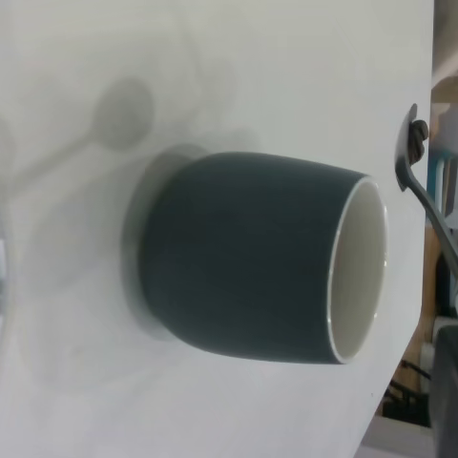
Please check if the grey cup's width goes beyond 0.05 metres. True or false?
Answer: True.
